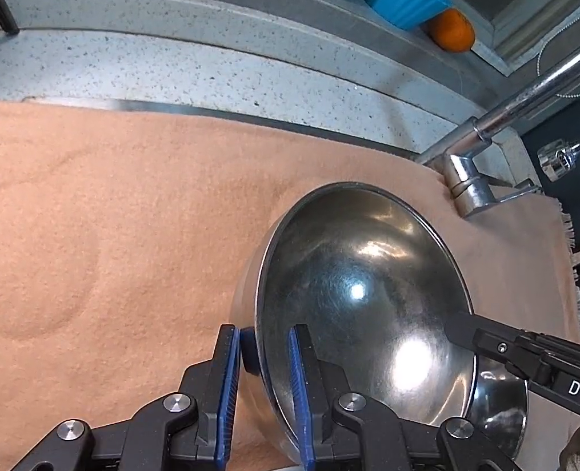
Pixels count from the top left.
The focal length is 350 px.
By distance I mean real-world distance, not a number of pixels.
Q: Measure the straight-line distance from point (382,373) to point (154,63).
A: Estimated: 30.5 centimeters.
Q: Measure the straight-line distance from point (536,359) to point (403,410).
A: Estimated: 7.4 centimeters.
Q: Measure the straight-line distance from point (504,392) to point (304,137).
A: Estimated: 26.5 centimeters.
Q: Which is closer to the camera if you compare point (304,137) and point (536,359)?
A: Point (536,359) is closest.
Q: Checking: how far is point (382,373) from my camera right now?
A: Point (382,373) sits about 17.0 centimeters away.
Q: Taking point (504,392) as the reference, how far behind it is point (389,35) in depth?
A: Around 12.9 centimeters deeper.
